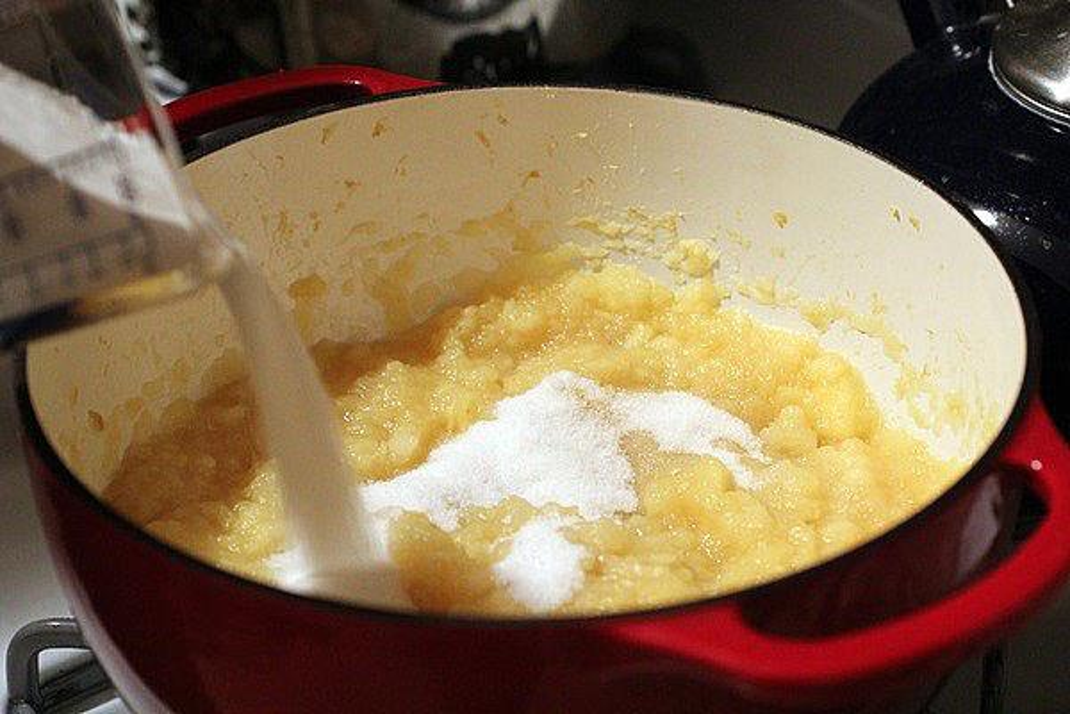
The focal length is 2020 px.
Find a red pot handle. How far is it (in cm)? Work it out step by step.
Location: (282, 97)
Edge pixels: (168, 115), (436, 83)
Span in pixels = √((436 − 168)² + (115 − 83)²) = 270 px
Real span ≈ 7.6 cm
Distance from the camera = focal length × real span ÷ span in pixels = 2020 × 7.6 ÷ 270 = 56.9 cm
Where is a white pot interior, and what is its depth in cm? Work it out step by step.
Location: (564, 181)
Edge pixels: (29, 352), (978, 238)
Span in pixels = √((978 − 29)² + (352 − 238)²) = 956 px
Real span ≈ 27.4 cm
Distance from the camera = focal length × real span ÷ span in pixels = 2020 × 27.4 ÷ 956 = 57.9 cm
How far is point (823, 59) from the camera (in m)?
0.718
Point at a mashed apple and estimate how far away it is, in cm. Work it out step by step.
Location: (512, 357)
Edge pixels: (120, 472), (947, 464)
Span in pixels = √((947 − 120)² + (472 − 464)²) = 827 px
Real span ≈ 22.8 cm
Distance from the camera = focal length × real span ÷ span in pixels = 2020 × 22.8 ÷ 827 = 55.7 cm
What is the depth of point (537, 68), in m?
0.679
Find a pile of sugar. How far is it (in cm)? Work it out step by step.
Location: (559, 468)
Edge pixels: (377, 522), (744, 422)
Span in pixels = √((744 − 377)² + (522 − 422)²) = 380 px
Real span ≈ 10.4 cm
Distance from the camera = focal length × real span ÷ span in pixels = 2020 × 10.4 ÷ 380 = 55.3 cm
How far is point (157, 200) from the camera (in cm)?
40.7
